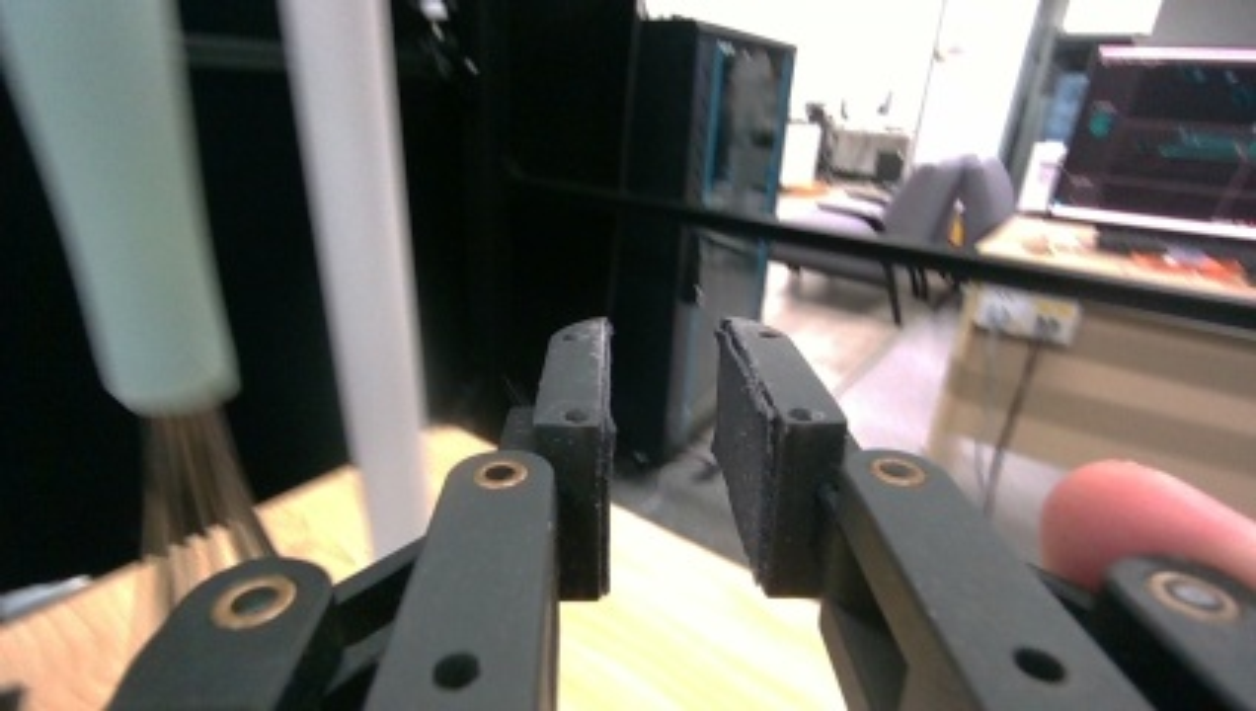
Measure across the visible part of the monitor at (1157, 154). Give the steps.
Real size ≈ 36.0 cm
Endpoints: (1151, 228), (1166, 48)
Apparent size = sqrt((1166 - 1151)^2 + (228 - 48)^2) = 181 px
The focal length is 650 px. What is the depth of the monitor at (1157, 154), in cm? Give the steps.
Depth = focal length * real size / apparent size = 650 * 36.0 / 181 = 129.3 cm
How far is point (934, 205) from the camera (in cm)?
310.8
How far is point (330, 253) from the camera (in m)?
0.152
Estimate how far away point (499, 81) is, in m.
1.365
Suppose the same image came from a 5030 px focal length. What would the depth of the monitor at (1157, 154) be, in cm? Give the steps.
Depth = focal length * real size / apparent size = 5030 * 36.0 / 181 = 1000.4 cm
